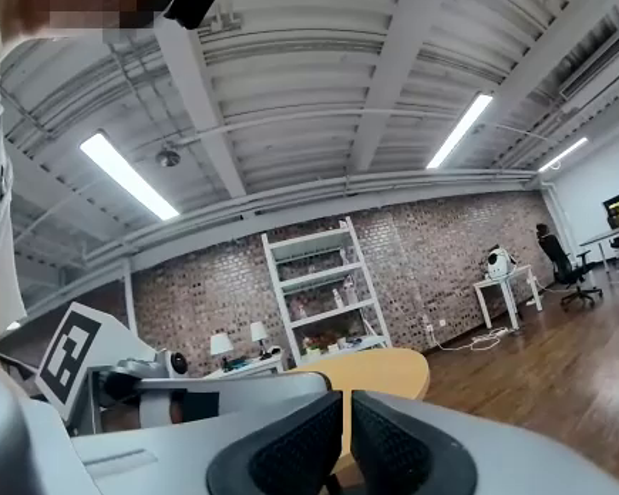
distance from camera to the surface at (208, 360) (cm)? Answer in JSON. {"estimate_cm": 247.6}
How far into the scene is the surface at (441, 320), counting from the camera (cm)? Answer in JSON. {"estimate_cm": 264.4}
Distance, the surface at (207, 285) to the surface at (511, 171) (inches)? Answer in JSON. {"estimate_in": 228.4}
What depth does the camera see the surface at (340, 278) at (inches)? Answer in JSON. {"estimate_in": 108.3}
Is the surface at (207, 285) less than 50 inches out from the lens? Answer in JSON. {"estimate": false}
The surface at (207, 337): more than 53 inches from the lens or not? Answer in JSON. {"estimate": true}
